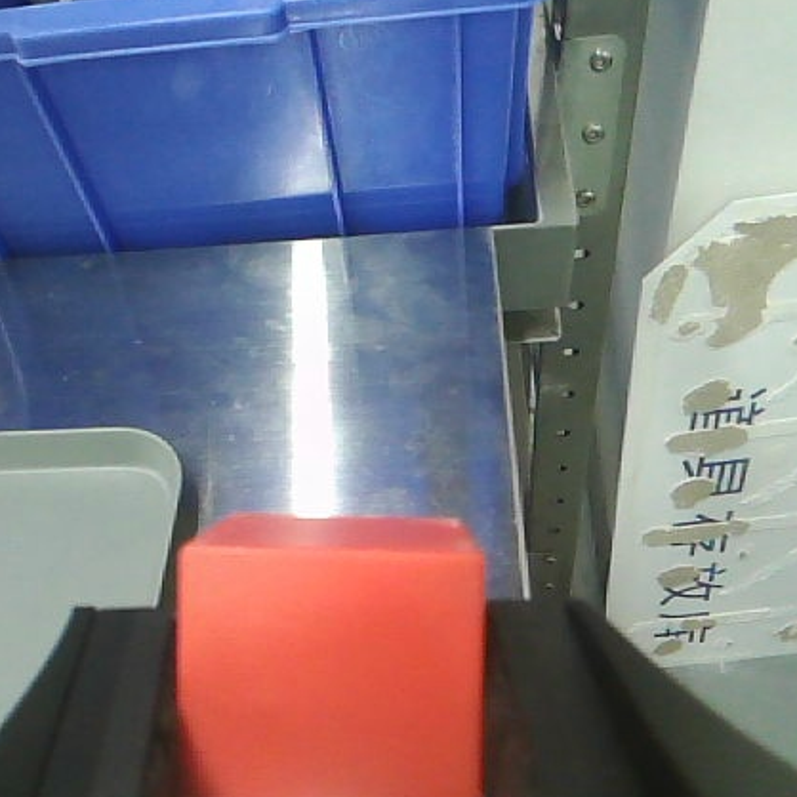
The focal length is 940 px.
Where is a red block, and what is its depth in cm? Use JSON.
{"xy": [330, 635], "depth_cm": 10.2}
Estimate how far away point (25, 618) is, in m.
0.368
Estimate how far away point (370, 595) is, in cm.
10.1
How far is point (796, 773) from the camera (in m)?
0.078
